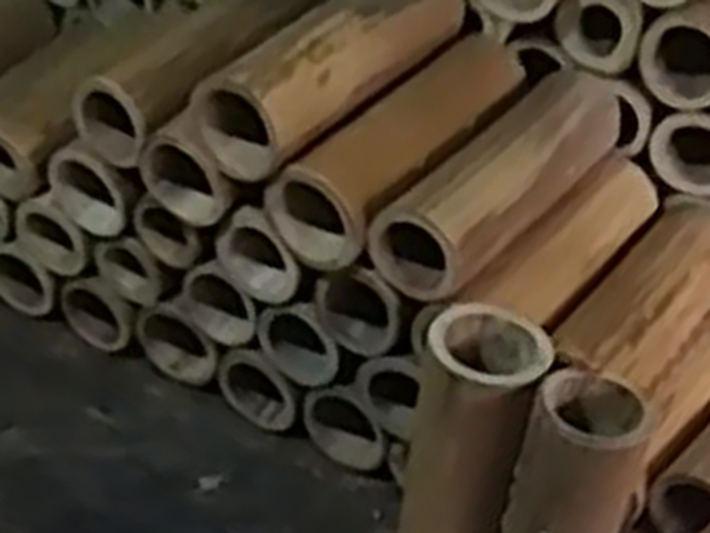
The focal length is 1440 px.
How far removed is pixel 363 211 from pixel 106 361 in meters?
0.25

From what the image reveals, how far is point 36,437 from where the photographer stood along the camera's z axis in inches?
33.10

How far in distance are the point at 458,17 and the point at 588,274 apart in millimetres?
167

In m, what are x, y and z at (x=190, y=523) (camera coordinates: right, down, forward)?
(-0.091, 0.143, 0.797)

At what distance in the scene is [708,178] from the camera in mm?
817

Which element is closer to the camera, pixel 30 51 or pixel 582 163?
pixel 582 163

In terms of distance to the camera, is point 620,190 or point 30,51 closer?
point 620,190

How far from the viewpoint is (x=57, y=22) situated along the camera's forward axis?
1.04 meters

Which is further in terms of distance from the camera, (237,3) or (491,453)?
(237,3)

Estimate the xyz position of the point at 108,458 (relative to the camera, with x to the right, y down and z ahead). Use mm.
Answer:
(-142, 111, 830)

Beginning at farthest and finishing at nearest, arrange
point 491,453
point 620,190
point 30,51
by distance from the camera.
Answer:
point 30,51
point 620,190
point 491,453

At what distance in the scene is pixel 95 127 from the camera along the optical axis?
80.4 centimetres

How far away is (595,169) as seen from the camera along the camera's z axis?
2.648ft

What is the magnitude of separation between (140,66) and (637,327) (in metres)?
0.30

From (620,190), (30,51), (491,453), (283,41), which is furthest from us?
(30,51)

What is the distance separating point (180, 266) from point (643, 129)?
10.85 inches

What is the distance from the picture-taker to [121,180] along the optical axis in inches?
31.76

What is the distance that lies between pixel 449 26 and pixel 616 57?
9.5cm

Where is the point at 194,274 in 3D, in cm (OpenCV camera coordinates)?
(-9.1, 0.5, 82.3)

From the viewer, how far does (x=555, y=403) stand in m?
0.65

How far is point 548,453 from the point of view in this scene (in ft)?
2.06

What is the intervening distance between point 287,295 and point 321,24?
0.477 ft

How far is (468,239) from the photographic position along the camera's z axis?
0.71 meters
